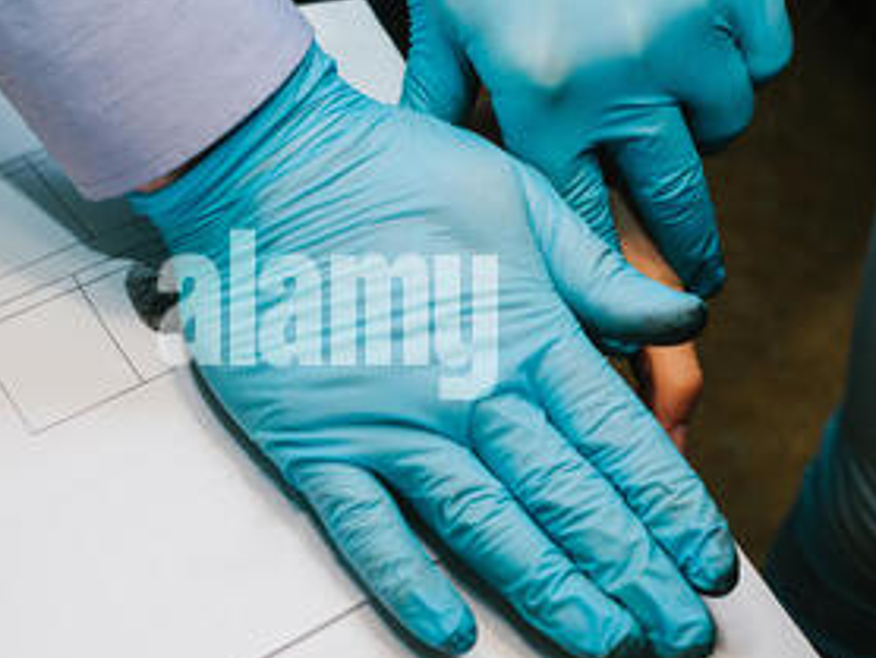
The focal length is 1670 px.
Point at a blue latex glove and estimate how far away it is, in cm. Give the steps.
Position in the image: (420, 423)
Endpoints: (231, 140), (697, 656)
Span in the image = sqrt((697 - 231)^2 + (656 - 140)^2) = 695 px
Real span ≈ 18.9 cm
Distance = focal length * real span / span in the image = 1670 * 18.9 / 695 = 45.4 cm
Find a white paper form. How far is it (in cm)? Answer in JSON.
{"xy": [111, 524], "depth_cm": 43.1}
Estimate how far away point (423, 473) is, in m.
0.439
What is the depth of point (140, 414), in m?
0.454
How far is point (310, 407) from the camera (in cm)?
44.8
